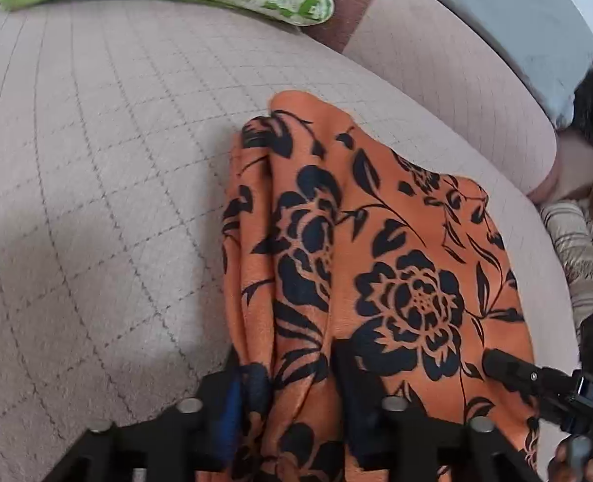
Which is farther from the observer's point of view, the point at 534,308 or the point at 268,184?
the point at 534,308

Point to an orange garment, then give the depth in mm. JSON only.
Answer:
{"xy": [386, 240], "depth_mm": 149}

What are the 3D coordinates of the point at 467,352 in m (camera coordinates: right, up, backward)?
(0.101, -0.063, -0.146)

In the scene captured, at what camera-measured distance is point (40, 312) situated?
3.45 inches

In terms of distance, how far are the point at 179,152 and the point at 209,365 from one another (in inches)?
4.79

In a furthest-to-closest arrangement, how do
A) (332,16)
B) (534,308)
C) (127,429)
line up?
(332,16)
(534,308)
(127,429)

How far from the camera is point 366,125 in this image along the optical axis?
0.976ft

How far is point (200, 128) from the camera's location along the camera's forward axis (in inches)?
7.19

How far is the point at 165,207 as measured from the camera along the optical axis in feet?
0.465

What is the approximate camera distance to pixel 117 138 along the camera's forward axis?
14.9cm

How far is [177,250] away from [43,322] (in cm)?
7.2

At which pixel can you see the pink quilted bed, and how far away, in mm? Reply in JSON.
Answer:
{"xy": [70, 181], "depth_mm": 122}

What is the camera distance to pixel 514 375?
0.444 feet

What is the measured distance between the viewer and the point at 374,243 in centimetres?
14.4

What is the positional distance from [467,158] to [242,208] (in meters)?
0.472

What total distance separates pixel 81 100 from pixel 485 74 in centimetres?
66.2

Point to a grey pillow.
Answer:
[507,2]

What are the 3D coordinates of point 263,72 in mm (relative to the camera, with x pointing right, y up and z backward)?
(-31, 170, -265)

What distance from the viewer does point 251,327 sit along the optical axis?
0.323 ft

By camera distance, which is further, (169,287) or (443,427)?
(169,287)
